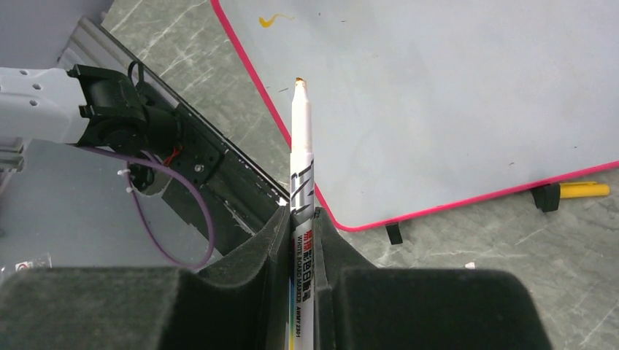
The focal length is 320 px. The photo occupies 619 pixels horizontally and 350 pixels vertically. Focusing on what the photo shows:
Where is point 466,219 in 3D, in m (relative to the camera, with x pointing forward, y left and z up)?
(0.342, -0.164, -0.049)

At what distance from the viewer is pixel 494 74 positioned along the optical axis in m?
0.26

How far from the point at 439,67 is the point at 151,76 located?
1.433ft

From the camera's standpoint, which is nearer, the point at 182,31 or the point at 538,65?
the point at 538,65

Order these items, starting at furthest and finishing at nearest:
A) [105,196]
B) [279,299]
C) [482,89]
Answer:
[105,196] > [482,89] > [279,299]

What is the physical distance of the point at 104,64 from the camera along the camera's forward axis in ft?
1.75

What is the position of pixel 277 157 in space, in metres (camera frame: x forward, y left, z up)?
(0.420, 0.049, 0.021)

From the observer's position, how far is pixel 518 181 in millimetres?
302

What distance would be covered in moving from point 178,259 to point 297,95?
408mm

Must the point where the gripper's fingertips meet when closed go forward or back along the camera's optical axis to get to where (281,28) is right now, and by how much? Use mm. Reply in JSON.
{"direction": "forward", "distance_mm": 94}

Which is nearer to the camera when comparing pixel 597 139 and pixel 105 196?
pixel 597 139

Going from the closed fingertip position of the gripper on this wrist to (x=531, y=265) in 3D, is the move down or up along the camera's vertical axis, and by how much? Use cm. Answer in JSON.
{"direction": "down", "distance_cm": 7.5}

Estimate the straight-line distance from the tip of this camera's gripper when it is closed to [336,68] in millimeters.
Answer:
161

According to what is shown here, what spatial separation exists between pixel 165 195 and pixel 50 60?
0.35 meters

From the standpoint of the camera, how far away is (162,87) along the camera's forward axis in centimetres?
48.7

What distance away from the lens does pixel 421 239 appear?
1.168ft

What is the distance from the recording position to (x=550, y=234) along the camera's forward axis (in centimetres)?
31.6

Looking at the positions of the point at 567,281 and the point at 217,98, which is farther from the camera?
the point at 217,98

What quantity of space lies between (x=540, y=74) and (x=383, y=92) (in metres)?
0.13

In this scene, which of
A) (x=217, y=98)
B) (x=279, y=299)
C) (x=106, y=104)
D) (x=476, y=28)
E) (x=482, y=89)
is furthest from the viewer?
(x=217, y=98)

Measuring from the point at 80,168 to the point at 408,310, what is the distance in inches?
25.55

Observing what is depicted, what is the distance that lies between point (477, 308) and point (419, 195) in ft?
0.99

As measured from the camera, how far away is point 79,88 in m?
0.32

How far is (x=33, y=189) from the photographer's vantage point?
57.2cm

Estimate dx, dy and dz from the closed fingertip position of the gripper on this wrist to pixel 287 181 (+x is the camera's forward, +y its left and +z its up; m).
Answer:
(0.264, 0.031, 0.009)

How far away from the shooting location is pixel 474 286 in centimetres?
3.3

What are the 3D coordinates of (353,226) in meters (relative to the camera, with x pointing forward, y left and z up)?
(0.344, -0.042, -0.057)
